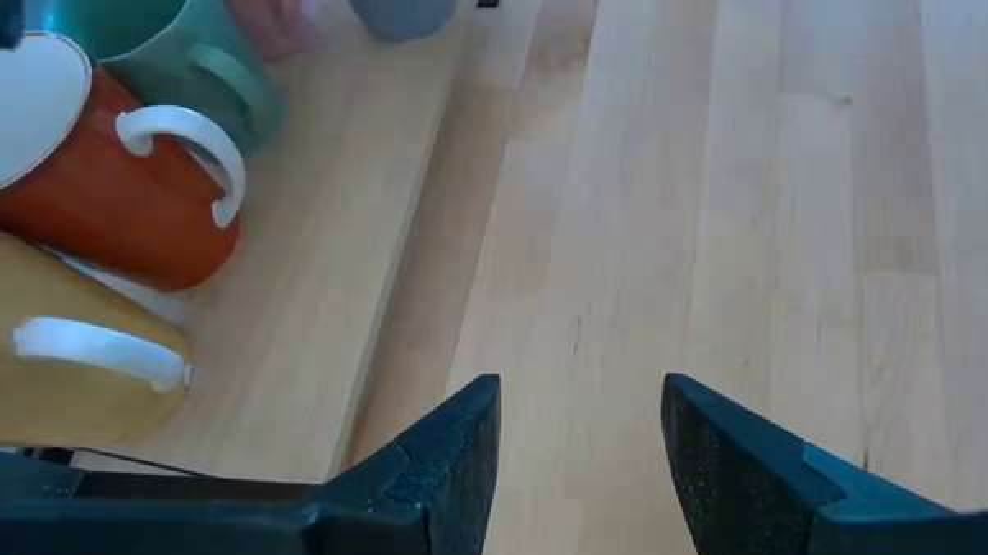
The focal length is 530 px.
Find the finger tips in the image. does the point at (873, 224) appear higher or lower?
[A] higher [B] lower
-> [A]
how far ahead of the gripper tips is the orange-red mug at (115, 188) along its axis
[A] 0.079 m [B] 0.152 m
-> [B]
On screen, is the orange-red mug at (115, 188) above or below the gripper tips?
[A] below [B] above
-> [B]
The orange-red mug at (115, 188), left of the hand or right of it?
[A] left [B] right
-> [A]
